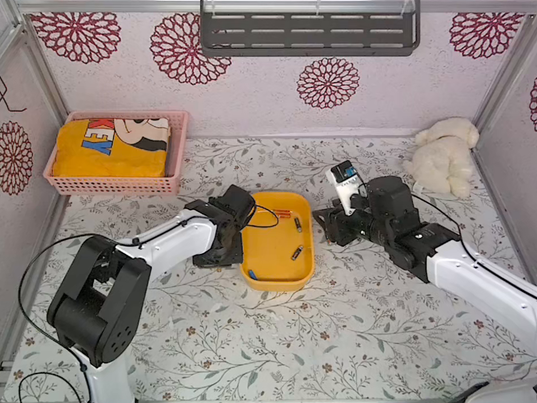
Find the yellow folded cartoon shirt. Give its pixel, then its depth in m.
(138, 147), 1.121 m
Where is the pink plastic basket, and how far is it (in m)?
(94, 152), 1.092 m
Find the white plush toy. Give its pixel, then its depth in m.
(442, 160), 1.053 m
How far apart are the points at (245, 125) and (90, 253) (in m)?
0.803
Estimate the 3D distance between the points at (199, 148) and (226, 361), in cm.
60.4
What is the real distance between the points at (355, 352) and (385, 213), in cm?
34.9
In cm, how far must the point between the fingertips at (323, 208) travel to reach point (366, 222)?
14.5
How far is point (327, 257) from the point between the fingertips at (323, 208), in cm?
18.7
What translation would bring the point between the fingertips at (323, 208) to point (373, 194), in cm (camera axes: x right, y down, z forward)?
5.0, -3.5, -18.9
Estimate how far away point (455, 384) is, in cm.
81.9
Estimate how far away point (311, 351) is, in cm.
85.6
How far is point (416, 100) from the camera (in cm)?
119.4
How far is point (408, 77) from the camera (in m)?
1.137
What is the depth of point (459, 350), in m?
0.863
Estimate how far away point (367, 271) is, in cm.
97.5
